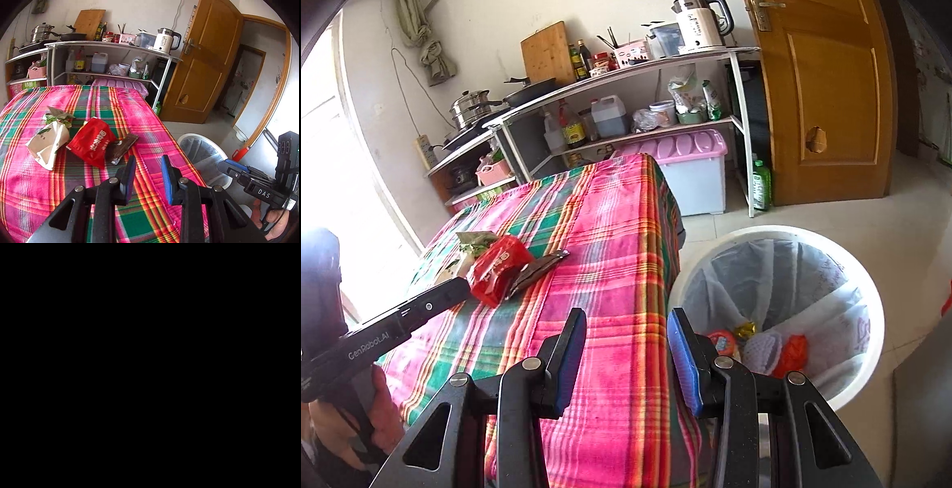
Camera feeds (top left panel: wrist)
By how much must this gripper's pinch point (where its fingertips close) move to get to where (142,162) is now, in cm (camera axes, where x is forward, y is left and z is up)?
(8.0, 0.9, -2.8)

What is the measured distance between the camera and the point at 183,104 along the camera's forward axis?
1.28 meters

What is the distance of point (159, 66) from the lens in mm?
1186

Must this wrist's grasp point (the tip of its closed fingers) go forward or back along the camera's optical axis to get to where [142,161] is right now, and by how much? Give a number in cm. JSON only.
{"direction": "forward", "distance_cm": 8.2}

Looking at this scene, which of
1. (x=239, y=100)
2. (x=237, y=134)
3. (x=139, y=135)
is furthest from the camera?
(x=239, y=100)

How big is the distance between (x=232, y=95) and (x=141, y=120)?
3447 millimetres

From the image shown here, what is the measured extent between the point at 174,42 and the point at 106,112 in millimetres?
916

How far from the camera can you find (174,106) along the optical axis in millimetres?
1262

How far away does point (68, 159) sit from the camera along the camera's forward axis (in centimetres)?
16.3

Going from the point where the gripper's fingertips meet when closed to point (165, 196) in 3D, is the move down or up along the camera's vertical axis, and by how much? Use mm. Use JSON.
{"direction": "down", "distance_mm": 76}

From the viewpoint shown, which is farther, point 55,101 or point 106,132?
point 55,101

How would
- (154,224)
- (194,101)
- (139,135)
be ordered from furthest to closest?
(194,101) → (139,135) → (154,224)

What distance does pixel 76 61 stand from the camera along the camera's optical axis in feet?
2.78

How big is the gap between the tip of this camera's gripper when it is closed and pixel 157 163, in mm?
95

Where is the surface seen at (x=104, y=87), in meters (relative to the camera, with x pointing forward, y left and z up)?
(0.431, 0.179, 0.172)

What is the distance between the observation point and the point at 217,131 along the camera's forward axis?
5.443ft

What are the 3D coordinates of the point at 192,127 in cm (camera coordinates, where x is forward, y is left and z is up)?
(146.7, -60.0, 1.5)

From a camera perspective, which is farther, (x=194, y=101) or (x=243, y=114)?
(x=243, y=114)

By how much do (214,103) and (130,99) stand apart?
145.4 centimetres

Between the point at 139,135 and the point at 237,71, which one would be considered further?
the point at 237,71

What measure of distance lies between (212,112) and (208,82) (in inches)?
54.53

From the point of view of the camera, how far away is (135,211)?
0.442 feet

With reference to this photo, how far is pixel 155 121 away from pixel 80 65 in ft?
3.58

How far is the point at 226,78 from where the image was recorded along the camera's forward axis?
117.8cm

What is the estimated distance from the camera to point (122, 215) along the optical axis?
124 mm

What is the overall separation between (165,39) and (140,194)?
3.278ft

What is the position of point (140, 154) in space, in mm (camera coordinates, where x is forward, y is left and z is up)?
(223, 13, -52)
